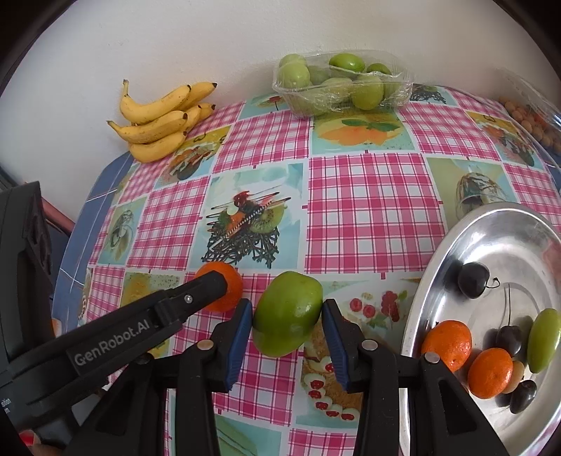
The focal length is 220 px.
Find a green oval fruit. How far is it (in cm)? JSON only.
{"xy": [290, 312], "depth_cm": 10.6}
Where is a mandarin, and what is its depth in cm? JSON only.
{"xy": [232, 287], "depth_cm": 15.5}
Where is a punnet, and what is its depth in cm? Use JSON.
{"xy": [340, 85], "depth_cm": 18.9}
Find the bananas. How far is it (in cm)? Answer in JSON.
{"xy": [157, 122], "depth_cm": 27.6}
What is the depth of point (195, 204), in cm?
23.9
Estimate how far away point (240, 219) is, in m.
0.208
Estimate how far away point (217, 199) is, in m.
0.229
